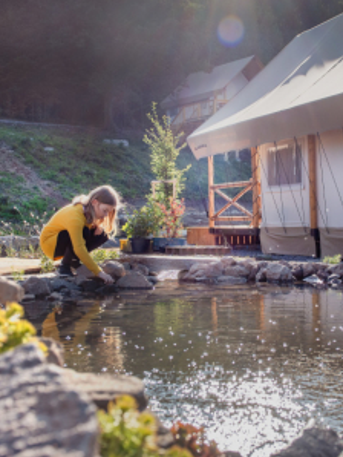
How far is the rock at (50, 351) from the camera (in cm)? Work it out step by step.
Edge pixels: (47, 337), (61, 366)
True size ≈ 15.9 cm
Size in pixels = √((61 − 47)² + (366 − 337)²) = 32 px
Focal length ≈ 540 px
Distance = focal length × true size ÷ size in pixels = 540 × 15.9 ÷ 32 = 268.3 cm
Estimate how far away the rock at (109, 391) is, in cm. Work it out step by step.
Edge pixels: (62, 373), (143, 382)
True size ≈ 34.2 cm
Size in pixels = √((143 − 62)² + (382 − 373)²) = 81 px
Distance = focal length × true size ÷ size in pixels = 540 × 34.2 ÷ 81 = 228.0 cm
